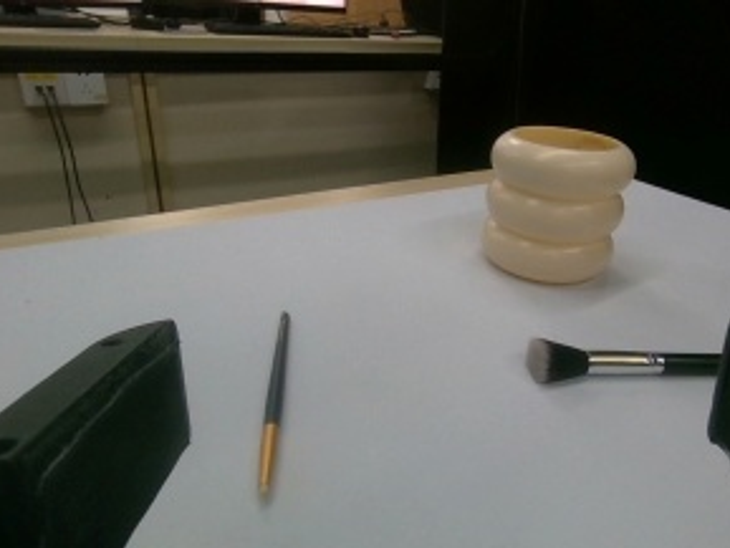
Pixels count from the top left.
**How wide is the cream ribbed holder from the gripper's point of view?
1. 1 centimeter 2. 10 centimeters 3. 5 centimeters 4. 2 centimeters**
2

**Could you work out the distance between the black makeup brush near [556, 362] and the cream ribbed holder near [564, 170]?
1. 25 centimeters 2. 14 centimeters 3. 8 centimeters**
2

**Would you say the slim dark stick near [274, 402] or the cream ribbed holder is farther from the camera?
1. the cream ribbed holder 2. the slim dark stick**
1

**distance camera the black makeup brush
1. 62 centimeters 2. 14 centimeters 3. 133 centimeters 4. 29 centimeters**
4

